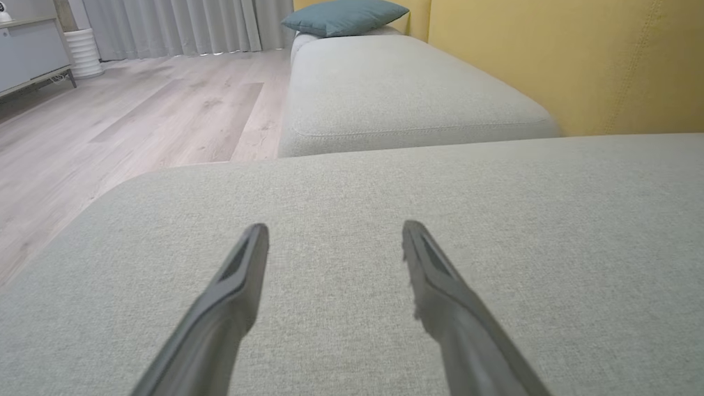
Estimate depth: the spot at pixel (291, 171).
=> 438mm.
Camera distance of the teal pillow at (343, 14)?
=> 1593mm.
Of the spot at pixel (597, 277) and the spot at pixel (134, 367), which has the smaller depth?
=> The spot at pixel (134, 367).
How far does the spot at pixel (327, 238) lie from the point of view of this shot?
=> 305mm.
